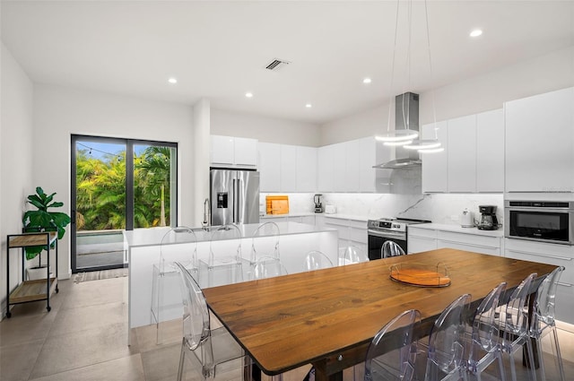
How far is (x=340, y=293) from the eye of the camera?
73.0 inches

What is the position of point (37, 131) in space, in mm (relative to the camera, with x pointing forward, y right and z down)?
(4594, -3725, -883)

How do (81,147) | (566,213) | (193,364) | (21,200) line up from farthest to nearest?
1. (81,147)
2. (21,200)
3. (566,213)
4. (193,364)

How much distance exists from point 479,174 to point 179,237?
373 centimetres

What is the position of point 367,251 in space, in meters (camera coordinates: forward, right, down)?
(5.26, 1.37, 1.04)

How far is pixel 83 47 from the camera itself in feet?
11.4

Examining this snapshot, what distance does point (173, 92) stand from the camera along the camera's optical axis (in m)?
5.00

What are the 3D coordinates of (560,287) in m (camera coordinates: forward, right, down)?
(3.11, 2.75, 0.98)

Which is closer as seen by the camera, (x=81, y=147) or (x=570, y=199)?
(x=570, y=199)

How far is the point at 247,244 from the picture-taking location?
3688 mm

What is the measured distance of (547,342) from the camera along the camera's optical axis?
2879 millimetres

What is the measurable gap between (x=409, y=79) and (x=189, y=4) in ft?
10.2

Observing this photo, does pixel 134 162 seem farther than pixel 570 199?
Yes

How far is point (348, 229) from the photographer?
568 cm

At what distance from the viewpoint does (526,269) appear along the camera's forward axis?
2412 millimetres

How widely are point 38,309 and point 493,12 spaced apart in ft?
18.6

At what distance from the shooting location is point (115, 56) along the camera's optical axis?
3678 mm

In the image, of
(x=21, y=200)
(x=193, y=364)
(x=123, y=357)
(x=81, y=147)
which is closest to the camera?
(x=193, y=364)

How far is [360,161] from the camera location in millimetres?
5820

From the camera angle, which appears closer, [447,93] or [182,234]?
[182,234]

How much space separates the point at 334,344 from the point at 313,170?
19.1 ft

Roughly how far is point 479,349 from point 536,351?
1.05m

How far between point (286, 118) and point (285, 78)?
7.82ft
